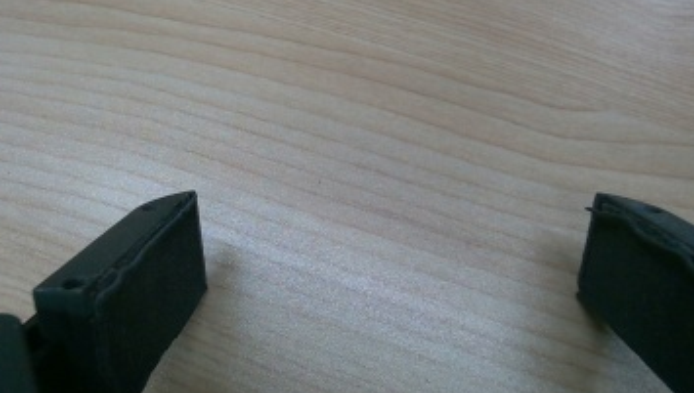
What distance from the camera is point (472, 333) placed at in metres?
0.095

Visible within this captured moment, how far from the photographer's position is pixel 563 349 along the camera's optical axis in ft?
0.305

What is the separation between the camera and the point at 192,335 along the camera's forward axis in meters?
0.096

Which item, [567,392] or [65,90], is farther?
[65,90]

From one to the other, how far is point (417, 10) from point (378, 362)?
0.107 metres

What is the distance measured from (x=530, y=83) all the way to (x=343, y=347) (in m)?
0.091

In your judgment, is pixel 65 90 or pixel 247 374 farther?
pixel 65 90

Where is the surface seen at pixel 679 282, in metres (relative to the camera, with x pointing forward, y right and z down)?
(0.063, 0.050, 0.013)

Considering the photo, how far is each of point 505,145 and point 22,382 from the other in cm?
10.9

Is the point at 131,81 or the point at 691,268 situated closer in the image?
the point at 691,268

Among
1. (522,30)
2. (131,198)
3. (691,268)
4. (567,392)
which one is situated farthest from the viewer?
(522,30)

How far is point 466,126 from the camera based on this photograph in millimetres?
117

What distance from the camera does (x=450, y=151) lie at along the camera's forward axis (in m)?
0.114

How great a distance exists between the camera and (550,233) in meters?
0.104

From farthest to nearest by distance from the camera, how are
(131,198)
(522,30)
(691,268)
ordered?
(522,30)
(131,198)
(691,268)

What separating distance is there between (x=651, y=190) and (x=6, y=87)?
0.184 meters

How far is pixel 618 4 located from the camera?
13.6 centimetres

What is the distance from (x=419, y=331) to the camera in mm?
95

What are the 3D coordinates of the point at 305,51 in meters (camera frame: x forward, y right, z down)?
(0.130, -0.013, -0.045)

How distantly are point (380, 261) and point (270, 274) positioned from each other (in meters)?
0.026

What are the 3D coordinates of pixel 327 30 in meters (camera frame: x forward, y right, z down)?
(0.133, -0.006, -0.053)

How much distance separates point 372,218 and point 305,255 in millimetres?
19

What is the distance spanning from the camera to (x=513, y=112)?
0.389ft
